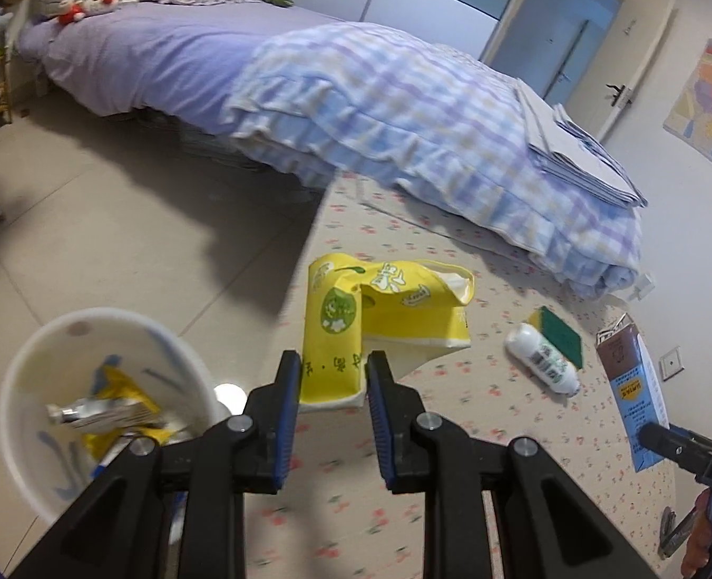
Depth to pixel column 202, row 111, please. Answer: 50.7 centimetres from the camera.
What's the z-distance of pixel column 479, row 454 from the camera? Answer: Estimated at 7.0 centimetres.
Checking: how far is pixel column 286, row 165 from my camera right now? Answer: 53.1 centimetres or so.
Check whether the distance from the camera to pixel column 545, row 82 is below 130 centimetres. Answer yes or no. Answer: no
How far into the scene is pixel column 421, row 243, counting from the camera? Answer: The camera is 38.7 centimetres from pixel column 421, row 243.
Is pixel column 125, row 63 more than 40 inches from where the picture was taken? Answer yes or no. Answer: no
